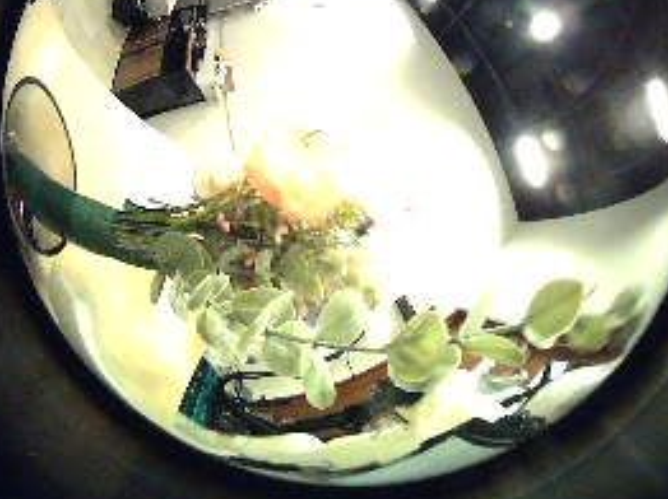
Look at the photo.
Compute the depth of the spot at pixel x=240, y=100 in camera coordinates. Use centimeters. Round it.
Its depth is about 114 cm.
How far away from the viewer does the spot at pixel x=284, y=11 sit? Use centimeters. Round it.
The spot at pixel x=284, y=11 sits about 91 cm away.
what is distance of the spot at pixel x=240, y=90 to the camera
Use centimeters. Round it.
Close to 111 cm.
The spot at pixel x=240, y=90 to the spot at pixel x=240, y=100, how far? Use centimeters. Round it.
About 10 cm, straight-line.
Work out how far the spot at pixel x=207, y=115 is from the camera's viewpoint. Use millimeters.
Somewhere near 1127 mm.
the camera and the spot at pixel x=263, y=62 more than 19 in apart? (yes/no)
yes
